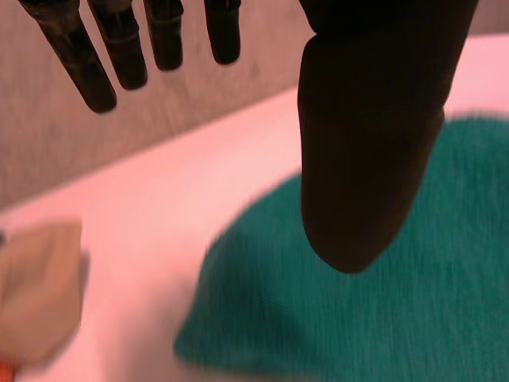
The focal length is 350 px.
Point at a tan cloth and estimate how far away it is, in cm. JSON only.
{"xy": [13, 291], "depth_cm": 23.7}
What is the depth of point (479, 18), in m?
1.050
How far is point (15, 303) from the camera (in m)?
0.234
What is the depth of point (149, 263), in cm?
32.3
